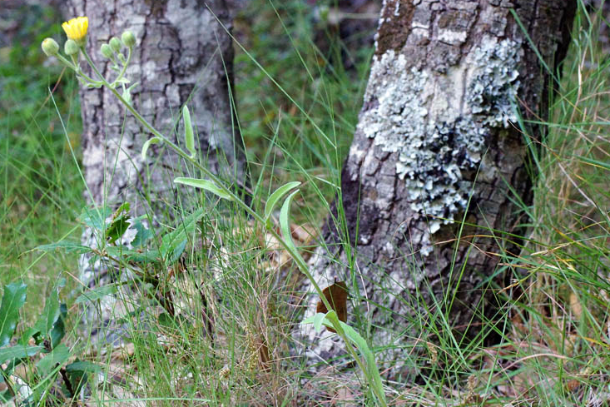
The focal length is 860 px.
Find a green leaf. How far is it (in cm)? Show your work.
Position in the image: (287, 225)
Endpoints: (287, 196), (294, 259)
Apparent size = √((294 − 287)² + (259 − 196)²) = 63 px
Real size ≈ 4.6 cm
Depth = focal length × real size ÷ apparent size = 860 × 4.6 ÷ 63 = 62.8 cm
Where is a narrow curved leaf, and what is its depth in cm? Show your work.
Position in the image: (204, 186)
Endpoints: (177, 177), (232, 196)
Apparent size = √((232 − 177)² + (196 − 177)²) = 58 px
Real size ≈ 4.3 cm
Depth = focal length × real size ÷ apparent size = 860 × 4.3 ÷ 58 = 63.8 cm
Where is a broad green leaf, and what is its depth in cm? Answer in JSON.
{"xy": [8, 313], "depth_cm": 70.0}
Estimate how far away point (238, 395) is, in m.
0.708
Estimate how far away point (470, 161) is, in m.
0.820
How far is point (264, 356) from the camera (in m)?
0.741
